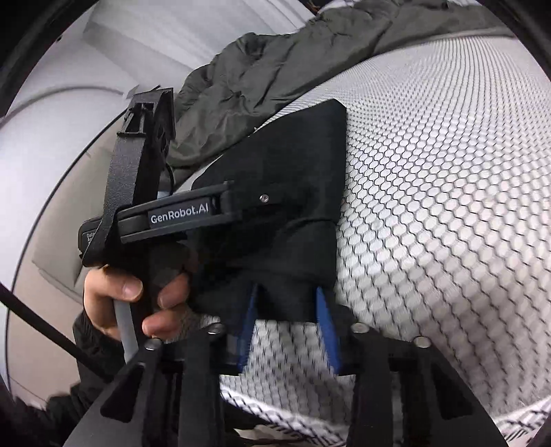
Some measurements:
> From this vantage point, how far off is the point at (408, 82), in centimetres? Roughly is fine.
around 20 cm
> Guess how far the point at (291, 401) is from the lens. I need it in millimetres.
around 115 mm
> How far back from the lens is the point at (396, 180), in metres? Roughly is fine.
around 0.15 m
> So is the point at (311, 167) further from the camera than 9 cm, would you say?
yes
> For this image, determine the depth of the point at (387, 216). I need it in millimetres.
around 138 mm
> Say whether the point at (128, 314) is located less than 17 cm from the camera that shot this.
yes
